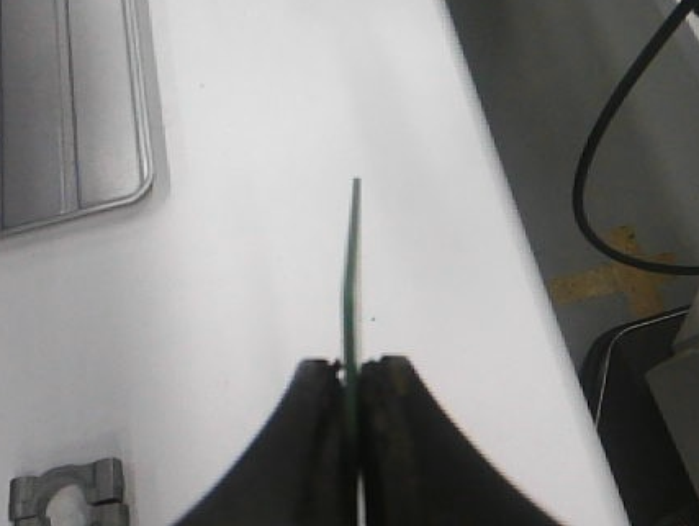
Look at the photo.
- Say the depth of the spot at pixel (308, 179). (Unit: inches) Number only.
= 16.9
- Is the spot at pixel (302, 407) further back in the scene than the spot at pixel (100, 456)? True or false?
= false
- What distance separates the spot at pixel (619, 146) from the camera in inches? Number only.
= 48.9
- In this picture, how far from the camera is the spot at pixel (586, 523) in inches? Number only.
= 13.7
